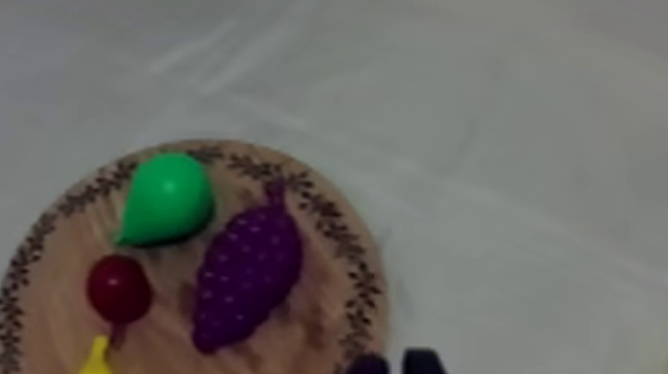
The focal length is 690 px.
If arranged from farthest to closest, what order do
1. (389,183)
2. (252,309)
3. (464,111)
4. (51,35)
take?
1. (51,35)
2. (464,111)
3. (389,183)
4. (252,309)

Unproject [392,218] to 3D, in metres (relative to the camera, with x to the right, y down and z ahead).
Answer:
(0.046, 0.025, 0.533)

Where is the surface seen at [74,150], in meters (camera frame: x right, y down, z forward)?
(-0.236, -0.035, 0.588)

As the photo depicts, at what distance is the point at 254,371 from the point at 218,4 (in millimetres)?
404

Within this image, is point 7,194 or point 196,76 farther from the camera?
point 196,76

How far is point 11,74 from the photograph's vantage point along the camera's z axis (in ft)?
2.15

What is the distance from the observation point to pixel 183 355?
469mm

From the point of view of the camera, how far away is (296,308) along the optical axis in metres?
0.49

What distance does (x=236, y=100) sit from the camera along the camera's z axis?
613 millimetres

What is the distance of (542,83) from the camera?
0.62 metres

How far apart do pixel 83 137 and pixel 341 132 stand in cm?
23.8

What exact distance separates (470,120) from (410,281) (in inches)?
6.68

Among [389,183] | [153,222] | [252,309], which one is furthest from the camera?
[389,183]

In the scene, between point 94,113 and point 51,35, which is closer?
point 94,113

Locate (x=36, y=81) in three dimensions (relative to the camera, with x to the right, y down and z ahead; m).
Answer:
(-0.306, -0.108, 0.646)

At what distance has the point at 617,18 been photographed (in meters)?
0.59

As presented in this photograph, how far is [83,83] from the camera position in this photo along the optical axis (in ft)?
2.10

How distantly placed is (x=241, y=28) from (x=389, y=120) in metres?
0.19

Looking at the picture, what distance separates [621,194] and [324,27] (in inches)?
12.88

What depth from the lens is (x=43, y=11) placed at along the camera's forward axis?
0.72m

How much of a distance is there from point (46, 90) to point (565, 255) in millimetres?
508

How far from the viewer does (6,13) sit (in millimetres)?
720

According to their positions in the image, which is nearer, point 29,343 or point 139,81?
point 29,343
